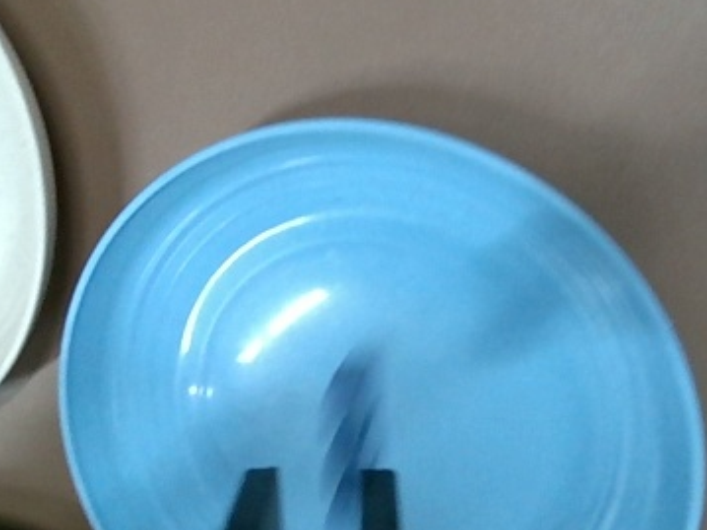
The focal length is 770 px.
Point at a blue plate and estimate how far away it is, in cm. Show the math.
Location: (388, 263)
Edges: (71, 467), (671, 325)
Apparent size = √((671 - 71)² + (467 - 325)²) = 617 px
True size ≈ 19.5 cm
Depth = focal length · true size / apparent size = 770 · 19.5 / 617 = 24.3 cm
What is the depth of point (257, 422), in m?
0.259
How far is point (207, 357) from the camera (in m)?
0.256
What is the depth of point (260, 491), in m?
0.149
